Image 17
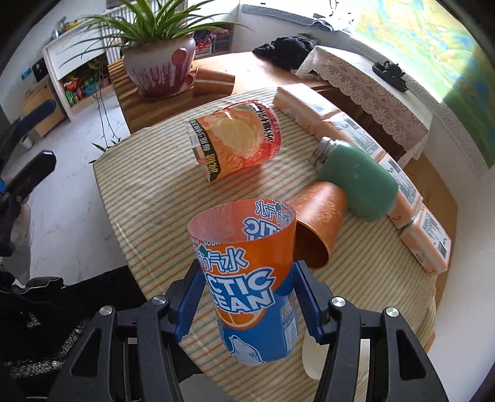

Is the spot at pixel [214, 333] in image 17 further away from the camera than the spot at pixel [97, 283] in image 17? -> no
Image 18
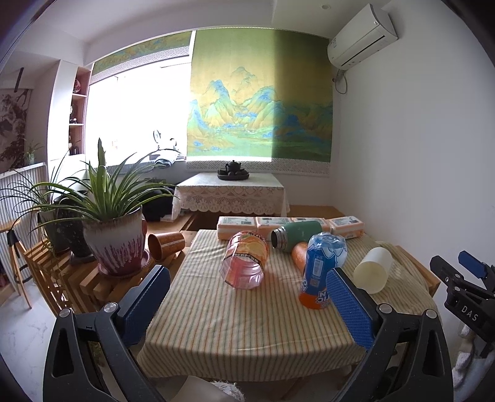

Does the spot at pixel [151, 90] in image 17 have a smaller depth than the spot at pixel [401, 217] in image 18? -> yes
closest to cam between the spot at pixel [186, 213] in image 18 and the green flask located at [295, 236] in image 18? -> the green flask located at [295, 236] in image 18
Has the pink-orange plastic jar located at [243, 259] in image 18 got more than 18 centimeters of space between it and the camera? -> yes
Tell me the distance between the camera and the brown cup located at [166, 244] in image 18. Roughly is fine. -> 43 centimeters
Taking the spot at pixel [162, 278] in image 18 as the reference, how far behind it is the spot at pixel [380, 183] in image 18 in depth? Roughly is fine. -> 103 centimeters
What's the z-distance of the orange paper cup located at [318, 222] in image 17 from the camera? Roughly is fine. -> 16 centimeters
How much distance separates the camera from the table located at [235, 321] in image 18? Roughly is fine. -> 26 centimeters
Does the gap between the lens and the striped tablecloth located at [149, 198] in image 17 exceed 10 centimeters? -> yes
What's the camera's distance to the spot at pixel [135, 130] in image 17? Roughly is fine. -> 30 centimeters
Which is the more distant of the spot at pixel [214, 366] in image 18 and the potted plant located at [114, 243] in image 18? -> the potted plant located at [114, 243] in image 18
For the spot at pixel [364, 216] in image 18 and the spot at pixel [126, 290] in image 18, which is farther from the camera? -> the spot at pixel [364, 216] in image 18
